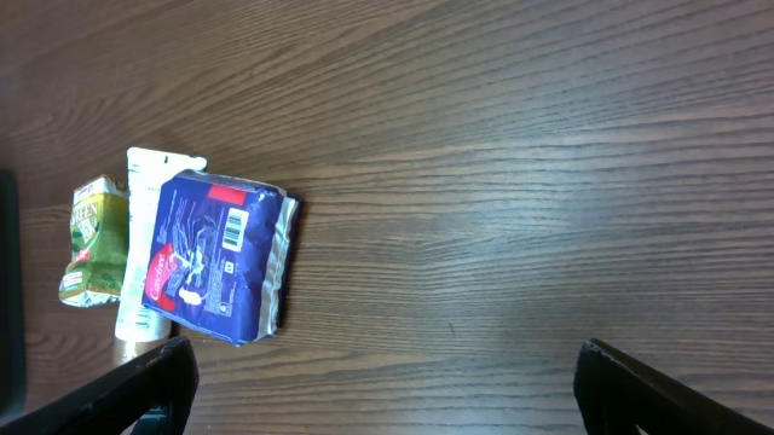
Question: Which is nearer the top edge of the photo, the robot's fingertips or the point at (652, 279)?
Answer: The point at (652, 279) is closer to the top edge than the robot's fingertips.

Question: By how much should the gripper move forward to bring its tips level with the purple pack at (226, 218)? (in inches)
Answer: I'd say 8.4 in.

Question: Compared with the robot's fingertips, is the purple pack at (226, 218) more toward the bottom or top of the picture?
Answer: The purple pack at (226, 218) is closer to the top edge than the robot's fingertips.

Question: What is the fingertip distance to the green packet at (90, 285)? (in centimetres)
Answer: That's about 40.6 cm.

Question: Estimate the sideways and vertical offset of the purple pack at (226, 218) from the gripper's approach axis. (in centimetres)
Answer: The gripper should go 12.8 cm left and 6.2 cm down.

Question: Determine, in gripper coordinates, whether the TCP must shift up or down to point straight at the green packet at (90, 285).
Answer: The gripper should go down.

